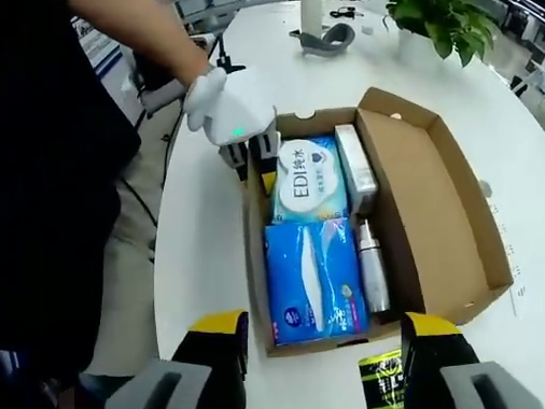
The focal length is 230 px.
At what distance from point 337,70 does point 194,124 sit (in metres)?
0.478

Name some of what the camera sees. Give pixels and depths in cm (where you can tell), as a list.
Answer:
- cup (311, 2)
- potted plant (430, 4)
- EDI pack (308, 178): 27.8 cm
- box (430, 209): 22.2 cm
- slim bottle (373, 267): 24.1 cm
- black-and-green foil pouch (385, 380): 19.4 cm

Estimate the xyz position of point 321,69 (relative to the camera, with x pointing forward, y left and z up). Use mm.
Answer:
(513, -111, 359)

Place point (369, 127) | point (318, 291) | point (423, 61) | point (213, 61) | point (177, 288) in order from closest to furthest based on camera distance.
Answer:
point (318, 291), point (369, 127), point (177, 288), point (423, 61), point (213, 61)

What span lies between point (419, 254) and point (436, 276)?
0.109ft

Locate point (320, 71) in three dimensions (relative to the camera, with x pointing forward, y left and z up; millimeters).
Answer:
(507, -107, 346)

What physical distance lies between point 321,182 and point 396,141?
12.4 cm

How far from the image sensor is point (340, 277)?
8.70 inches

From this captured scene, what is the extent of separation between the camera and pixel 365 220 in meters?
0.275

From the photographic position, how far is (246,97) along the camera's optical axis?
0.191 m

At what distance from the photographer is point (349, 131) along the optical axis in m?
0.299

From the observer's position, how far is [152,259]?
32.8 cm

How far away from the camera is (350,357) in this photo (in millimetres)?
220

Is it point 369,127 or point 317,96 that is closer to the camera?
point 369,127

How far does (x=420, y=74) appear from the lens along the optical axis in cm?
47.7

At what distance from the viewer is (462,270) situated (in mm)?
190

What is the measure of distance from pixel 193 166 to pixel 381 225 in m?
0.335

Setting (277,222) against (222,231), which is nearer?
(277,222)
